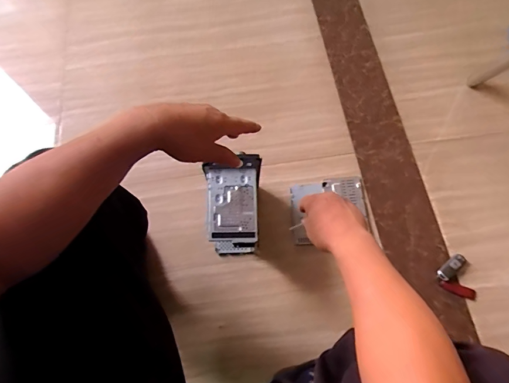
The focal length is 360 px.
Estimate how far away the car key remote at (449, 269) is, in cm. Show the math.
Opposite edges: (439, 280), (463, 256)
Physical size ≈ 7.6 cm
Size in the image = √((463 - 439)² + (280 - 256)²) = 34 px
Depth = focal length × physical size / size in the image = 360 × 7.6 / 34 = 80.5 cm
